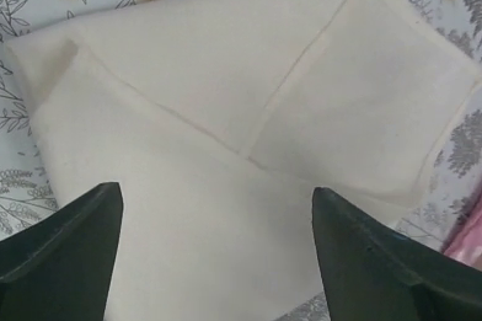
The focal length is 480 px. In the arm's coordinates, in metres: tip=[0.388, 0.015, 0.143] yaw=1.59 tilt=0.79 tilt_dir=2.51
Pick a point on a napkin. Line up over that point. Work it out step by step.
Napkin: at (221, 102)
Going straight down, the gripper lands at: (95, 117)
Error right in the picture: about 0.073 m
Error up in the picture: about 0.002 m
Picture right, in the arm's axes = (cos(yaw), sin(yaw)) = (cos(1.59), sin(1.59)) = (-0.019, 1.000)
Picture up, in the arm's axes = (-sin(yaw), cos(yaw)) = (-1.000, -0.019)
Move = error right * picture right + error up * picture up = 0.073 * (-0.019, 1.000) + 0.002 * (-1.000, -0.019) = (-0.003, 0.073) m
New position = tip + move = (0.388, 0.015) + (-0.003, 0.073) = (0.385, 0.088) m
Length of the move = sqrt((-0.003)^2 + 0.073^2) = 0.073 m
Lined up before moving (within 0.02 m)? 0.073 >= 0.02, so no
